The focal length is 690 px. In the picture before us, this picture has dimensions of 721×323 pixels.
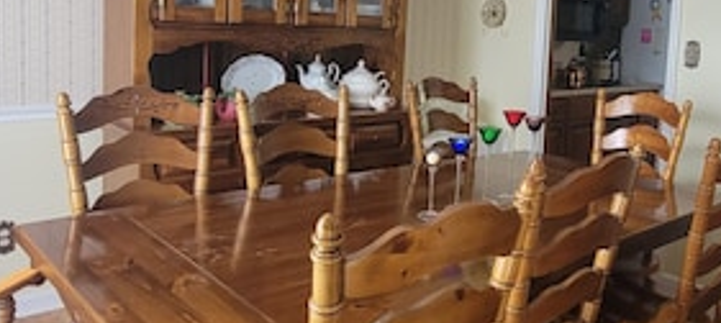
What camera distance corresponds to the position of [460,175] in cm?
237

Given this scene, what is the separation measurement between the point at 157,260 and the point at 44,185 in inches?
66.0

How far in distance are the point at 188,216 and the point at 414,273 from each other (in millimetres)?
1008

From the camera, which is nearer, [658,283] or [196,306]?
[196,306]

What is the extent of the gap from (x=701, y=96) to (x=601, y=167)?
2090mm

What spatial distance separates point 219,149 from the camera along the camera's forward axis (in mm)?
2854

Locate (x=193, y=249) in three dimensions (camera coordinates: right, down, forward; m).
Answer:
(-0.36, 0.19, 1.65)

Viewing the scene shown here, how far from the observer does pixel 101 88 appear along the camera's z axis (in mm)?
3116

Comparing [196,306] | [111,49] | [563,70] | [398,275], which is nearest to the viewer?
[398,275]

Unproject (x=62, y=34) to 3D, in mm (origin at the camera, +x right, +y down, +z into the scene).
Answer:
(-1193, -534, 2992)

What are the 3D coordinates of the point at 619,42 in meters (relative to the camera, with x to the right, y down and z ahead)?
(2.15, -0.98, 5.38)

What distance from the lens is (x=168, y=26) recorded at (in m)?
2.84

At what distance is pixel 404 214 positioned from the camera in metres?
1.95

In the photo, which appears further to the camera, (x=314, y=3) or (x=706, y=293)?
(x=314, y=3)

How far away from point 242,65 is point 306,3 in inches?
16.5

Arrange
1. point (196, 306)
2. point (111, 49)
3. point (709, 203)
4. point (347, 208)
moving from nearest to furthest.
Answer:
1. point (196, 306)
2. point (709, 203)
3. point (347, 208)
4. point (111, 49)

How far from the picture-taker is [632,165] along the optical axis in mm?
1391

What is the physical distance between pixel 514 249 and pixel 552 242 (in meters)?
0.16

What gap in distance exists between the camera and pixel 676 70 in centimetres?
312

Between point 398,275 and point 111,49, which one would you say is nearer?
point 398,275

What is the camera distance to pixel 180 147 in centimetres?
214

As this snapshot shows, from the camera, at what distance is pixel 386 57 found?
11.6ft

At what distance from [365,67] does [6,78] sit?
1530 mm
